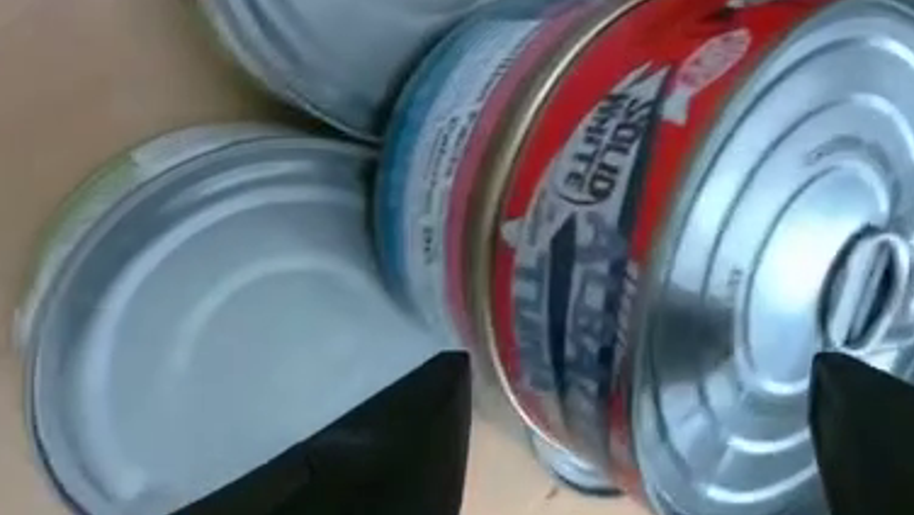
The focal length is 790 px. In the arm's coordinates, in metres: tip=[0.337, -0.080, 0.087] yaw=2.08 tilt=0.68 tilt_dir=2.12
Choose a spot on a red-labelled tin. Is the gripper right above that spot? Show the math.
Red-labelled tin: at (737, 241)
Going straight down, the gripper lands at: (618, 383)
Offset right in the image: about 0.015 m
Offset up in the image: about 0.019 m
Image right, in the arm's axes = (cos(yaw), sin(yaw)) = (cos(2.08), sin(2.08)) = (-0.487, 0.873)
Image up, in the arm's axes = (-sin(yaw), cos(yaw)) = (-0.873, -0.487)
Move = offset right * image right + offset up * image up = 0.015 * (-0.487, 0.873) + 0.019 * (-0.873, -0.487) = (-0.024, 0.004) m
Goal = tip + move = (0.337, -0.080) + (-0.024, 0.004) = (0.313, -0.076) m
Length of the move = sqrt((-0.024)^2 + 0.004^2) = 0.024 m
Lined up (within 0.02 m)? 0.024 >= 0.02, so no
